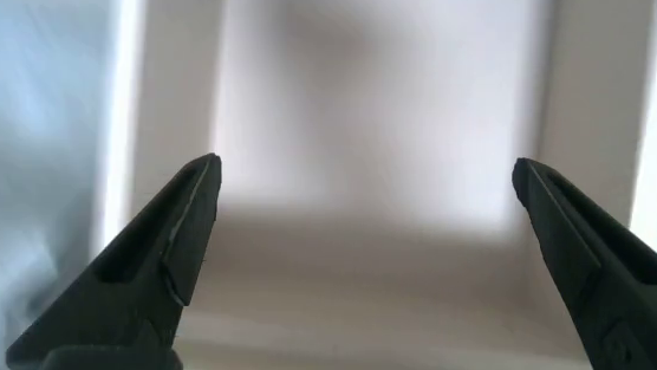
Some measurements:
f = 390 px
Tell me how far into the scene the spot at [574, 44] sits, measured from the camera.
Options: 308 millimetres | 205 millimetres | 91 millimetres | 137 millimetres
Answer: 308 millimetres
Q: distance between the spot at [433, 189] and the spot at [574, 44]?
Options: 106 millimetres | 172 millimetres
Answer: 172 millimetres
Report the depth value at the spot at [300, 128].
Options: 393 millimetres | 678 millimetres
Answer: 393 millimetres
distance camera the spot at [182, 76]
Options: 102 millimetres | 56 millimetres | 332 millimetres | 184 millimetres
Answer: 332 millimetres
